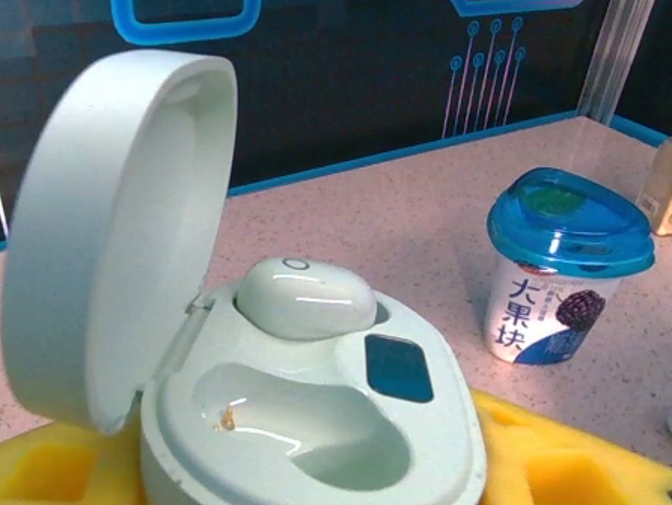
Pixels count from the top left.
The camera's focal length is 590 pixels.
Q1. i need the depth for pixel [531, 217]
(A) 8.7 centimetres (B) 36.3 centimetres (C) 74.0 centimetres (D) 17.8 centimetres
A1. B

Q2. Seen from the camera, which is farther off, pixel [164, 74] or the seated earbud at pixel [305, 297]?
(A) pixel [164, 74] (B) the seated earbud at pixel [305, 297]
A2. B

Q3. Answer this for the image: pixel [650, 213] closer to the camera than pixel [48, 481]?
(A) Yes (B) No
A3. B

Q4. Please identify which of pixel [205, 178] and the open charging case at pixel [320, 451] is nearest the camera.
(A) the open charging case at pixel [320, 451] (B) pixel [205, 178]
A4. A

Q5. Depth-wise, which is further back, pixel [574, 486] or pixel [534, 333]?
(A) pixel [534, 333] (B) pixel [574, 486]
A5. A

